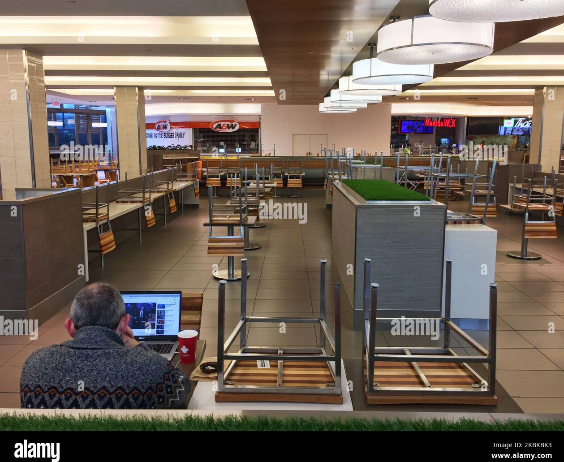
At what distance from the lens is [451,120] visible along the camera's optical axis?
1014 inches

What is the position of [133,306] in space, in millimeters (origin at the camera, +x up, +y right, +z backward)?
(-352, -692, -2403)

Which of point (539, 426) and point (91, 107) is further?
point (91, 107)

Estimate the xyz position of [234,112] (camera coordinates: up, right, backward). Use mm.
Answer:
(4975, -2016, -21754)

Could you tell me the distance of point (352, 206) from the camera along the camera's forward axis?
14.5ft

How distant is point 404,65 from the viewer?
4.89m

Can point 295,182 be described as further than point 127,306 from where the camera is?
Yes

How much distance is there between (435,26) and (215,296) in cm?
325

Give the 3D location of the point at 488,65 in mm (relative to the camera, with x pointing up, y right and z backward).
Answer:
(3193, 3970, -9954)

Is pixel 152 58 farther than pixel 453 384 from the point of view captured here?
Yes

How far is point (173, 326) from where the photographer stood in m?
2.44

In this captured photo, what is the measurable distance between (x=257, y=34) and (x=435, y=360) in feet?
15.4

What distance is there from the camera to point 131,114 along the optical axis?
511 inches

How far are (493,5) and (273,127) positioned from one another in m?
18.0

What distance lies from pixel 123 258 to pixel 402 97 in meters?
12.1

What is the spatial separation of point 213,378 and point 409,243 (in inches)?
101

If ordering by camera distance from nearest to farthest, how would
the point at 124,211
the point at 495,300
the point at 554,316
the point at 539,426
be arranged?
the point at 539,426 < the point at 495,300 < the point at 554,316 < the point at 124,211

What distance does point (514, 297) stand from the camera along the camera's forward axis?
527cm

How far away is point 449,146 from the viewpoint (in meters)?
26.8

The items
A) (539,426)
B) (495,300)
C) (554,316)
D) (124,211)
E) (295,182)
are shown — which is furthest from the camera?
(295,182)

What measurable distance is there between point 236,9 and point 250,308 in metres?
3.53

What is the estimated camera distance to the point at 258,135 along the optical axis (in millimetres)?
25579

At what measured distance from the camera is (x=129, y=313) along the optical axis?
2387mm
